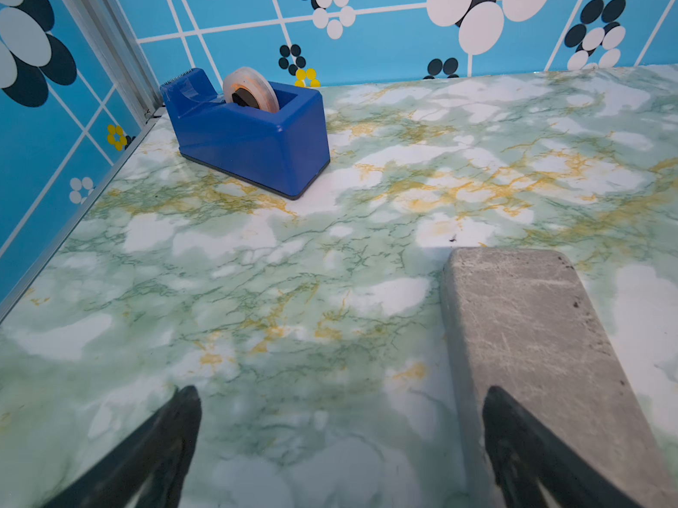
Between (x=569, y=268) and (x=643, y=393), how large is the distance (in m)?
0.067

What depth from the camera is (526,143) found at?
287mm

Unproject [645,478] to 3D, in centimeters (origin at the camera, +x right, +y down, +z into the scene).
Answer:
(10.9, 7.5, 11.0)

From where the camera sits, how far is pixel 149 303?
0.217m

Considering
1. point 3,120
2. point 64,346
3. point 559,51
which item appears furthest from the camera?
point 559,51

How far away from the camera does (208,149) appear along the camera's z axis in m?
0.289

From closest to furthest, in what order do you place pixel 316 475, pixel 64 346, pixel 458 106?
pixel 316 475
pixel 64 346
pixel 458 106

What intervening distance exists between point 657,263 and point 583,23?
344 millimetres

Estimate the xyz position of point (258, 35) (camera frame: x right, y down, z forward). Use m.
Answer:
(-0.111, -0.281, 0.380)

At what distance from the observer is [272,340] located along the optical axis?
190mm

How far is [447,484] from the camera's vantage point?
0.141 m

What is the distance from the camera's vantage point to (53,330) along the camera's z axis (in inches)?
8.27

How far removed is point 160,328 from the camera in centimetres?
20.3

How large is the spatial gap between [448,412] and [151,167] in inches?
14.54

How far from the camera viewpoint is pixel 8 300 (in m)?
0.232

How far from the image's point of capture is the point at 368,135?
32.2 centimetres

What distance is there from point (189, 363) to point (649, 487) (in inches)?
8.64

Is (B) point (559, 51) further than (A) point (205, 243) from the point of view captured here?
Yes

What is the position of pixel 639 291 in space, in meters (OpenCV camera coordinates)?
(0.190, 0.022, 0.187)

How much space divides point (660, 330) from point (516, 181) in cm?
13.5

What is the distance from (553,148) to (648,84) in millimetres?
196

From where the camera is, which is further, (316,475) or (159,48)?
(159,48)

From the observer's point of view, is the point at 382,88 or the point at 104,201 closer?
the point at 104,201
